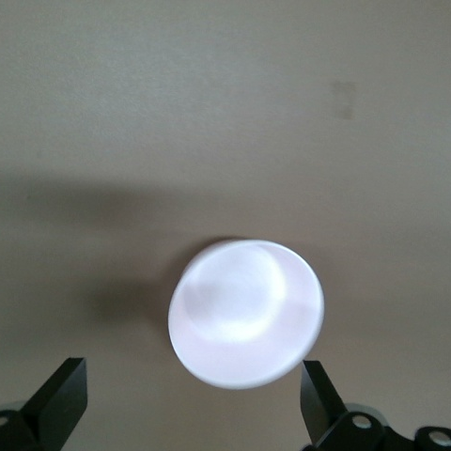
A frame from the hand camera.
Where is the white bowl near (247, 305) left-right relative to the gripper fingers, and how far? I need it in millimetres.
34 mm right
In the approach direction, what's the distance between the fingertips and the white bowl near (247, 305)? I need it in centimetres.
around 13.5 cm
